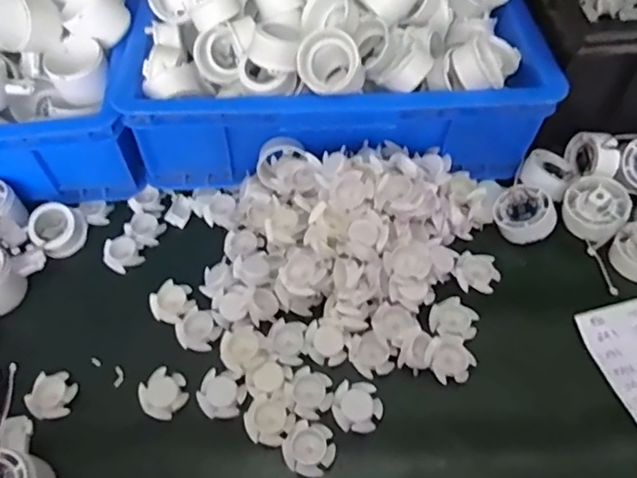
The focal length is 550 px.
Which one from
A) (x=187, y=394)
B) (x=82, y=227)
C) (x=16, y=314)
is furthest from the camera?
(x=82, y=227)

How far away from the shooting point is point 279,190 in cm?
54.2

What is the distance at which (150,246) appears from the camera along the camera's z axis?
1.843 ft

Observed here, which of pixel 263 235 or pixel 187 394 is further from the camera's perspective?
pixel 263 235

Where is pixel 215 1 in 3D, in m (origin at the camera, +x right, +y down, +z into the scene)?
(-0.096, -0.221, 0.500)

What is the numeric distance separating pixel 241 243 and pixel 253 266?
5.2 cm

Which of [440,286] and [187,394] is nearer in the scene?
[187,394]

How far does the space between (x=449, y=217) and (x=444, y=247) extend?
0.030 meters

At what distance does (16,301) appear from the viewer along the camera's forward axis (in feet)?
1.726

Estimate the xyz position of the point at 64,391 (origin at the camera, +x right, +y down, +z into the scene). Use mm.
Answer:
(-222, 133, 470)

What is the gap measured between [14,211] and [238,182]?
0.755 feet

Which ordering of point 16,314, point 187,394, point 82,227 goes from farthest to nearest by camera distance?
point 82,227
point 16,314
point 187,394

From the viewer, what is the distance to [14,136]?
50.1 cm

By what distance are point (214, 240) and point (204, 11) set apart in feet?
0.724

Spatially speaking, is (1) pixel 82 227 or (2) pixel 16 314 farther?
(1) pixel 82 227

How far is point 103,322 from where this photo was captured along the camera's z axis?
520 millimetres

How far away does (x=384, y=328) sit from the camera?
49.3 centimetres

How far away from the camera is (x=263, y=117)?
50.0cm

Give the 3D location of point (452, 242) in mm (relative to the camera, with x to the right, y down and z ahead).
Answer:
(131, 3, 542)

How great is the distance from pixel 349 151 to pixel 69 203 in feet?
1.028

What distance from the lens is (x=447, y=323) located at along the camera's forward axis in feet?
1.649

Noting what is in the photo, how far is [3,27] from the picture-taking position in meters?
0.574

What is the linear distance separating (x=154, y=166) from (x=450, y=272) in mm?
331
